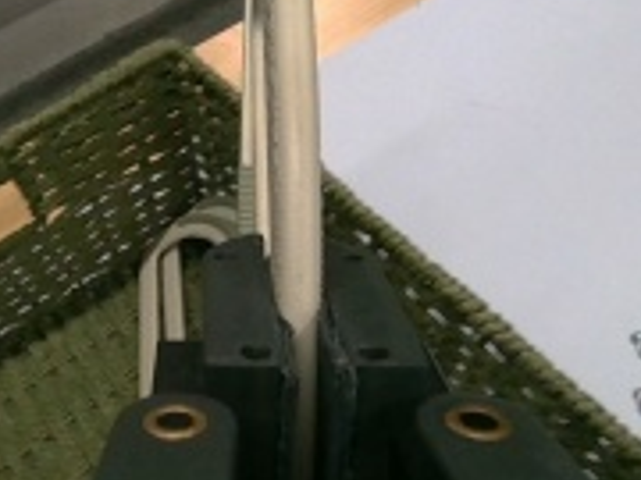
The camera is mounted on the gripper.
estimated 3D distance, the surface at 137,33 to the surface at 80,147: 129.1 cm.
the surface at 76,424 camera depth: 34.4 cm.
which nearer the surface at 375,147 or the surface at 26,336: The surface at 26,336.
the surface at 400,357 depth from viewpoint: 8.2 cm.
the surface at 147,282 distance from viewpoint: 38.2 cm.
